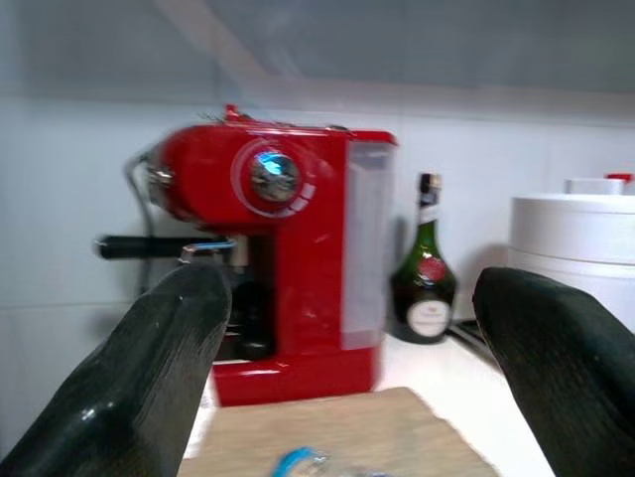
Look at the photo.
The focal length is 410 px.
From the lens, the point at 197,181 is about 36.9 centimetres away.
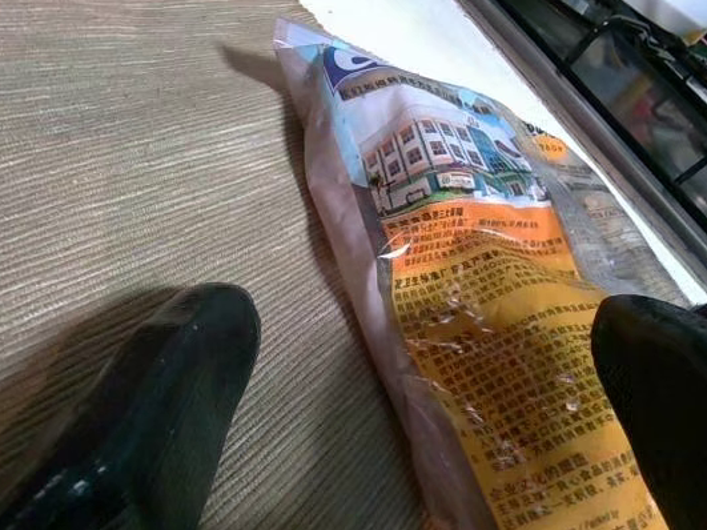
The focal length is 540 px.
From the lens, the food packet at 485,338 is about 11.4 centimetres away.
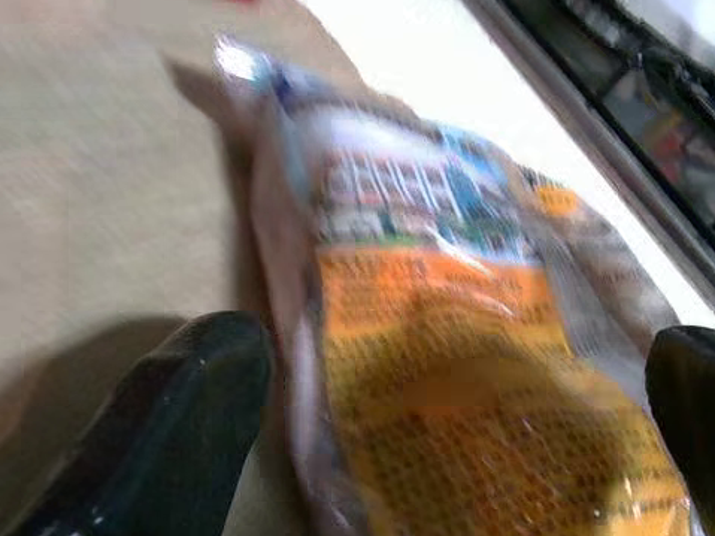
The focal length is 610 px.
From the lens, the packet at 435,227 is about 13.4 centimetres away.
